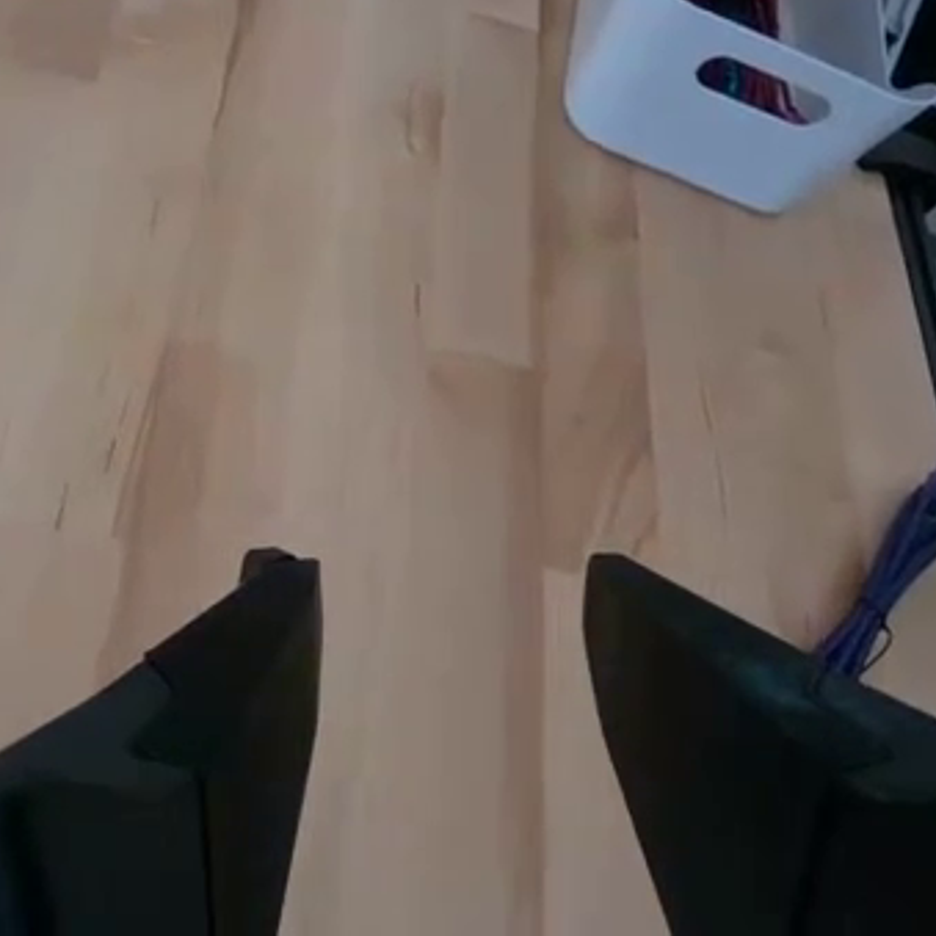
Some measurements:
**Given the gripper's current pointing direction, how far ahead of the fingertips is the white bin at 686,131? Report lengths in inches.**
That'd be 13 inches.

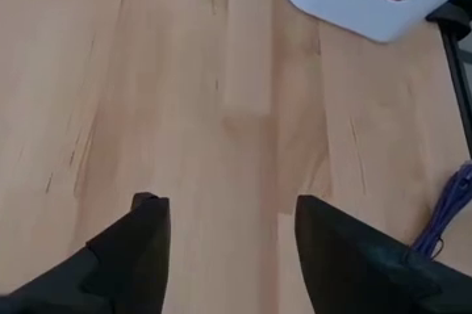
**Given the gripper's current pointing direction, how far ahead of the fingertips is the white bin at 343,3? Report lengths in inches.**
That'd be 13 inches.

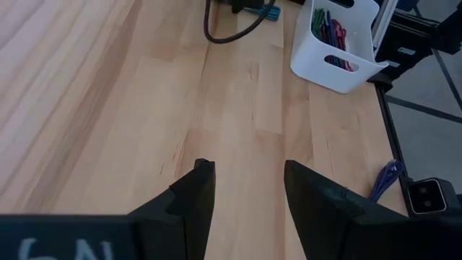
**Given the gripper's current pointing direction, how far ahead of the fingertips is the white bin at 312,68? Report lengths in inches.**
That'd be 13 inches.

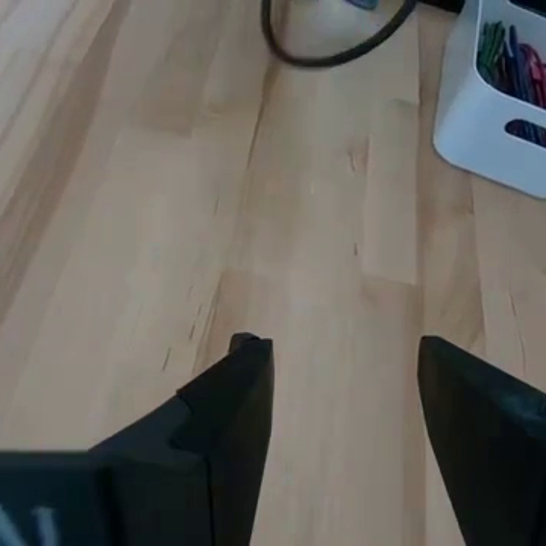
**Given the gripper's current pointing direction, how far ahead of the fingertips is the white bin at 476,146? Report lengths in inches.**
That'd be 13 inches.

